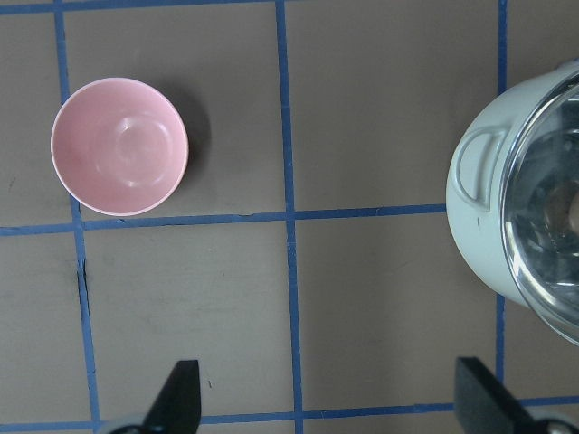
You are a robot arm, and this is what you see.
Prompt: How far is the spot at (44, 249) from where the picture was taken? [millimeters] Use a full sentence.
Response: The spot at (44, 249) has a depth from the camera of 477 millimeters.

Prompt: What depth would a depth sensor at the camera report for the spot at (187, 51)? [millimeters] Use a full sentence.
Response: Looking through the camera, the spot at (187, 51) is about 458 millimeters away.

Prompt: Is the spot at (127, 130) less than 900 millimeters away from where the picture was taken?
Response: yes

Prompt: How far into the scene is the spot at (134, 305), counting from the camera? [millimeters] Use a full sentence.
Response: The spot at (134, 305) appears at a camera distance of 484 millimeters.

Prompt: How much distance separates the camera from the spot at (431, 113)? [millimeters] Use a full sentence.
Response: The picture puts the spot at (431, 113) at a depth of 467 millimeters.

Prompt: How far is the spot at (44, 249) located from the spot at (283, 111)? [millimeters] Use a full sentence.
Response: In the real scene, the spot at (44, 249) and the spot at (283, 111) are separated by 314 millimeters, point to point.

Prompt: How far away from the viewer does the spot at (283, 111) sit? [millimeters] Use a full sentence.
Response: From where the picture was taken, the spot at (283, 111) is about 465 millimeters away.

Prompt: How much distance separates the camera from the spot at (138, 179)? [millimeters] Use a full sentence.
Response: The camera depth at the spot at (138, 179) is 463 millimeters.

